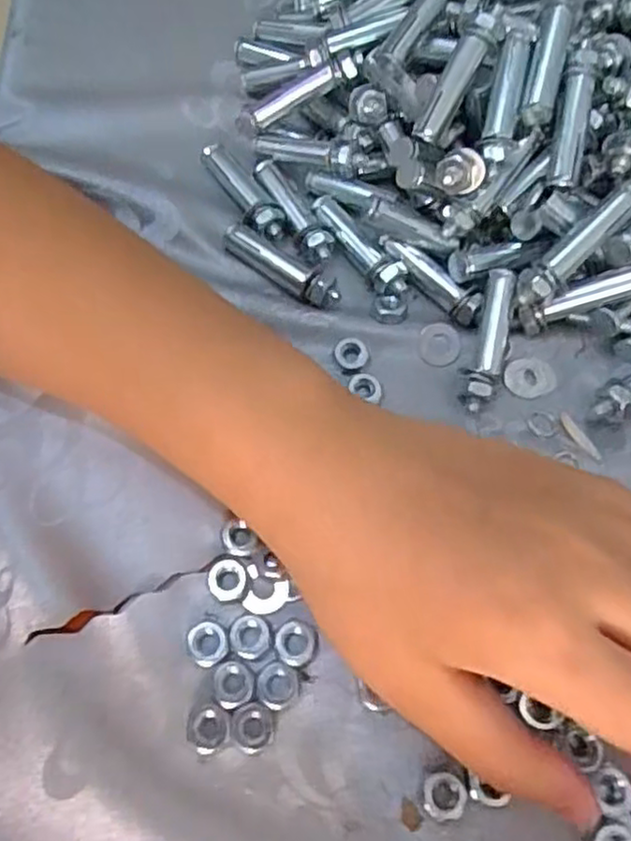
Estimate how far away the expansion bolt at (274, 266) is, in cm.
28.0
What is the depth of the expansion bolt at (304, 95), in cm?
29.8
